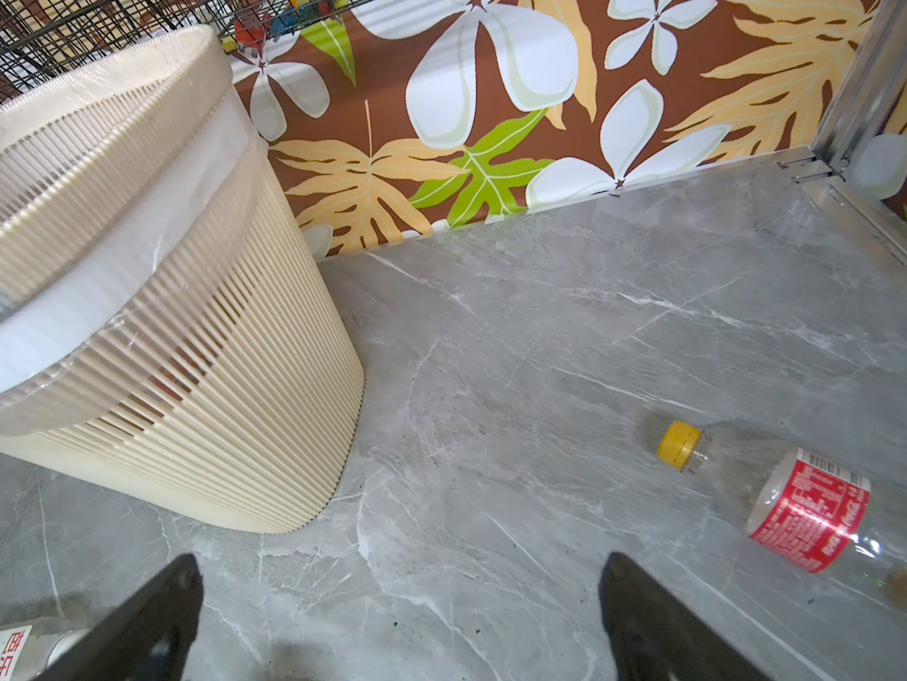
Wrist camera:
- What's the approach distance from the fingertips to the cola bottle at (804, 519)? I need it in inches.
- 3.9 inches.
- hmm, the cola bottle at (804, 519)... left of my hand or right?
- Right.
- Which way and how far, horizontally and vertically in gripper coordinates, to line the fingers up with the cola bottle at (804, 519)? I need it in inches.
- Right 9.0 inches and down 3.5 inches.
